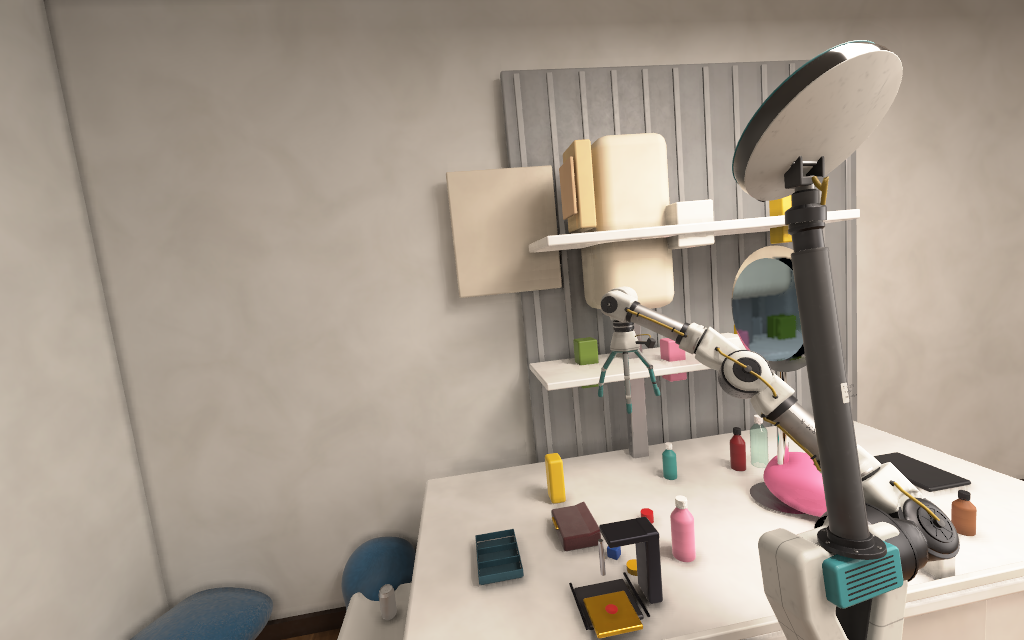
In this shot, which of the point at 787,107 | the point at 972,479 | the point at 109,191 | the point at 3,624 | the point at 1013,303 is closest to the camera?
the point at 787,107

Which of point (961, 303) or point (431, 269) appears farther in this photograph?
point (961, 303)

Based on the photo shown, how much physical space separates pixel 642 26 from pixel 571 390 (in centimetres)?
183.2

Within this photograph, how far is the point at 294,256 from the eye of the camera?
75.52 inches

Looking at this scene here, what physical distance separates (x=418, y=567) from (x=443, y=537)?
6.20 inches

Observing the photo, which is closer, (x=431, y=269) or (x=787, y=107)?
(x=787, y=107)

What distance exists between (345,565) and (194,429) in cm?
96.3

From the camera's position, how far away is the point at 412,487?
209.9 centimetres

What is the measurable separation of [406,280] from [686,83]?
166.8 centimetres

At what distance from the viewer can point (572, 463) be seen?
1965 millimetres

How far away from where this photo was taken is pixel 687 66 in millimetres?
2008

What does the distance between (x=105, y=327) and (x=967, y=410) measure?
15.237 feet

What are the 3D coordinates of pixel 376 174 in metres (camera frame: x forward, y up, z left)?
(1.932, 0.680, 0.634)

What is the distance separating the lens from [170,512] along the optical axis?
6.413 feet

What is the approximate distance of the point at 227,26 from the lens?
1.79 metres

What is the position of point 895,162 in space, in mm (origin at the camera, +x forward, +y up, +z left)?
(2287, 872, -2124)

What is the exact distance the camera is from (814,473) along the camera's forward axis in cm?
139.2

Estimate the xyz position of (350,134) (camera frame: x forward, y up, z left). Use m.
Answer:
(1.900, 0.853, 0.743)

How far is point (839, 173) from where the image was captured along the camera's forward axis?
7.124ft

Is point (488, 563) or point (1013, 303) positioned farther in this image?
point (1013, 303)

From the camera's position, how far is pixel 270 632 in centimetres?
204.4

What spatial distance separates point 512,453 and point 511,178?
1374 millimetres

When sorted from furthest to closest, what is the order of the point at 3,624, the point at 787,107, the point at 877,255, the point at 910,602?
the point at 877,255, the point at 3,624, the point at 910,602, the point at 787,107
